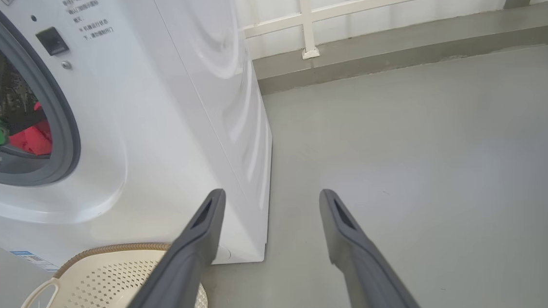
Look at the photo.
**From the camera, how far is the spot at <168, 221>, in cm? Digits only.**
37.6

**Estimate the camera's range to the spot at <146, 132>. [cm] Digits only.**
26.3

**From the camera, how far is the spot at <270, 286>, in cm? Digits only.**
45.6

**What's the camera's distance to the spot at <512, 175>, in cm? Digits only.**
53.0

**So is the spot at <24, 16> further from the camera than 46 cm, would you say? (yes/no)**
no

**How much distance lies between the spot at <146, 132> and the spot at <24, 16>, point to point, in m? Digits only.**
0.144

